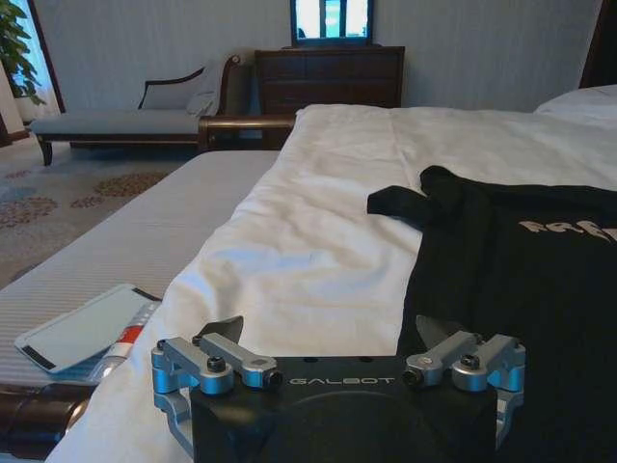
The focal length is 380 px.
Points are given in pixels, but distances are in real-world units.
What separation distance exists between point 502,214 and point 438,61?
10.712 ft

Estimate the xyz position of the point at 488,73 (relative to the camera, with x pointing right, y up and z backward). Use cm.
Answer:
(155.1, 142.2, -330.1)

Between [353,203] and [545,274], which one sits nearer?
[545,274]

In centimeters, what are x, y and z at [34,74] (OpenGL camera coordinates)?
(-341.3, 199.2, -463.8)

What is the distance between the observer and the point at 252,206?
0.610m

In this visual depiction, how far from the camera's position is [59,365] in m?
0.529

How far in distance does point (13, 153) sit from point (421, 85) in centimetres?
395.4

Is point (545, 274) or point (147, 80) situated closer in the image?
point (545, 274)

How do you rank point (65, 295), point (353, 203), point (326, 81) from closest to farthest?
point (353, 203) → point (65, 295) → point (326, 81)

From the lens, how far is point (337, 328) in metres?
0.357

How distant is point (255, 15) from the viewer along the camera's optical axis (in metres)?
3.279

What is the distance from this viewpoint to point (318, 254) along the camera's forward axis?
0.465m

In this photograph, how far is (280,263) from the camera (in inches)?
17.78

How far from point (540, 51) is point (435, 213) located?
11.690ft

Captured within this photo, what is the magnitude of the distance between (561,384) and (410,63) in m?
3.539

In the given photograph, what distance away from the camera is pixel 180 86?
346.6 cm

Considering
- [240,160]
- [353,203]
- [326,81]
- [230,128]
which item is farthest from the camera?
[326,81]

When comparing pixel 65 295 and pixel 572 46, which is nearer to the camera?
pixel 65 295

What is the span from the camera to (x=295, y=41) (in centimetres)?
330.1

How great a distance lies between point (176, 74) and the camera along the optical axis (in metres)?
3.556

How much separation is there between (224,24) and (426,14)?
5.724 feet

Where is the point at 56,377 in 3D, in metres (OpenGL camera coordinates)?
(-0.345, -0.191, -0.509)

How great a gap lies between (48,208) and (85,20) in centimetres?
213.2
